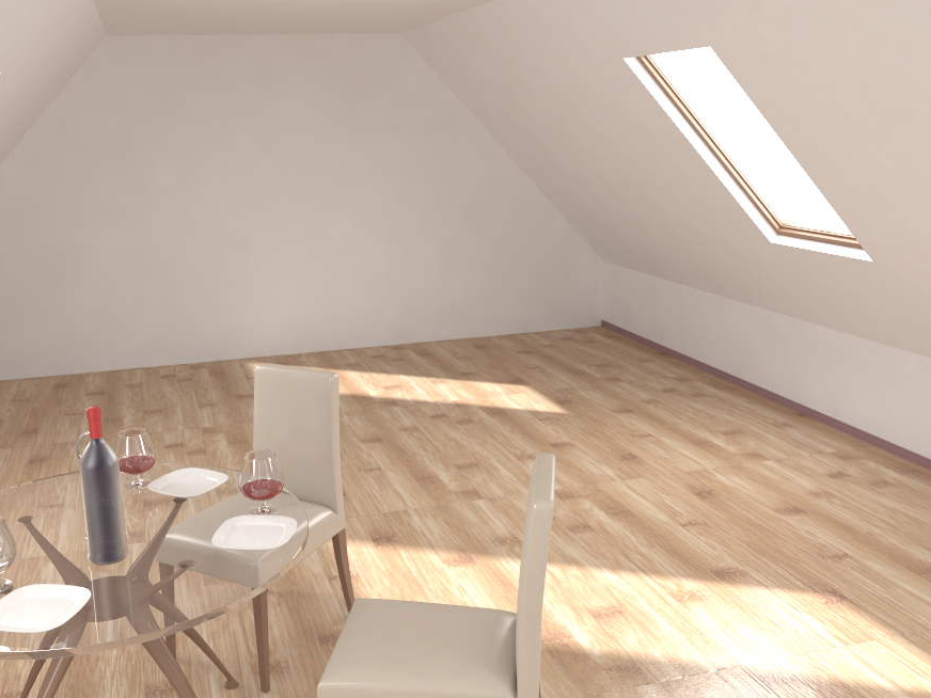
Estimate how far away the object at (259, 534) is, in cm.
271.1
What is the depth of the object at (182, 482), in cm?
310.0
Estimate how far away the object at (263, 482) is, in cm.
288.3
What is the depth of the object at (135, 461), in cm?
312.7
